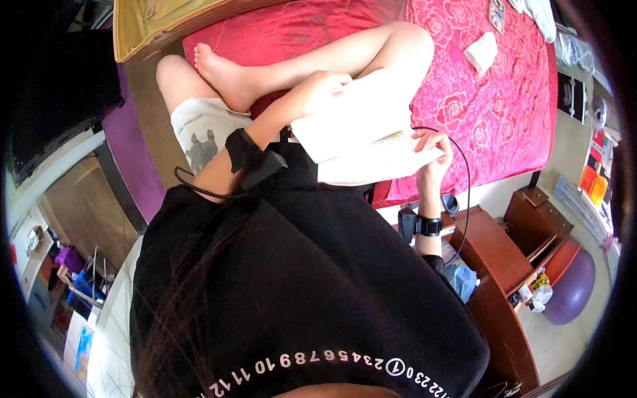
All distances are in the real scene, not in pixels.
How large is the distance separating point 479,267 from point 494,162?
72.7cm

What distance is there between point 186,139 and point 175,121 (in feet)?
0.187

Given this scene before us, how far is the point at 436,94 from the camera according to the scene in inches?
15.54

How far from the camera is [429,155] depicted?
29.9 cm

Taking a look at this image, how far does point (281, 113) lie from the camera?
272 mm

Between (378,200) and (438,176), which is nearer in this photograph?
(438,176)

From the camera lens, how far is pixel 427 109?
0.420m

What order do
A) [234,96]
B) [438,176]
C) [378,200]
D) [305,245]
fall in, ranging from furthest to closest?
1. [378,200]
2. [234,96]
3. [438,176]
4. [305,245]

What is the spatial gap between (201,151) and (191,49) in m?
0.276

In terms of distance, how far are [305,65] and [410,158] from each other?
0.285 metres

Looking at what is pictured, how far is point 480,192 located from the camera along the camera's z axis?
1207 mm

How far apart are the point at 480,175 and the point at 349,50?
55.2cm

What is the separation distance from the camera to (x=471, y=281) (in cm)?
75.9

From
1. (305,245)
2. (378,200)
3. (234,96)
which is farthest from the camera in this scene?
(378,200)

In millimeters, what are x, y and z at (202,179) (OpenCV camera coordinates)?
(-175, -19, 279)

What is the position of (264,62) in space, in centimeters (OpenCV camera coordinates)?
(-12.4, -31.2, 40.7)

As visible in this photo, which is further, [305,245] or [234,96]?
[234,96]

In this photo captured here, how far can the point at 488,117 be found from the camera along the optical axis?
0.406 meters

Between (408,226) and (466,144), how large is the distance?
318 mm

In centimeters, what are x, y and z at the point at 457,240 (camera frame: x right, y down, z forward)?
(89.5, 30.6, 103.6)

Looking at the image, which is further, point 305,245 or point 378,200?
point 378,200

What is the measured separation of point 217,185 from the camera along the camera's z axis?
0.283m

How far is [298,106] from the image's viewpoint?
10.54 inches
